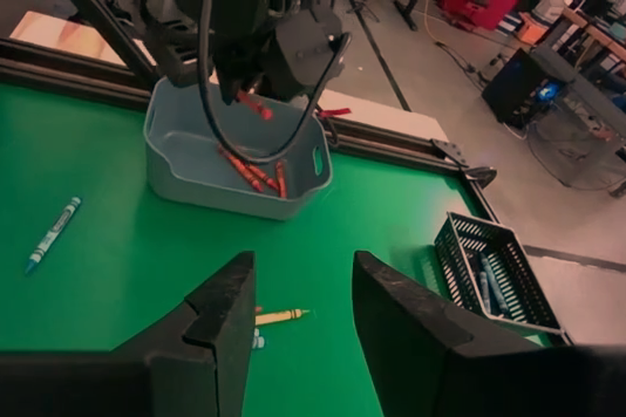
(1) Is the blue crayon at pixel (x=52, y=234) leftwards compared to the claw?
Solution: yes
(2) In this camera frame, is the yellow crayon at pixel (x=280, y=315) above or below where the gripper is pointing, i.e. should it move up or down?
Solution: down
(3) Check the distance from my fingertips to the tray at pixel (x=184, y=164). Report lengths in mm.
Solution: 384
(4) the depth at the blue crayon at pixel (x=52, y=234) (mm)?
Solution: 344
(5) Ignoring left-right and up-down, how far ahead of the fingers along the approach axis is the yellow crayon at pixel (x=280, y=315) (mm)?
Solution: 217
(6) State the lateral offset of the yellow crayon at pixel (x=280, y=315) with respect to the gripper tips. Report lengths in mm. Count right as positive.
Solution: -6
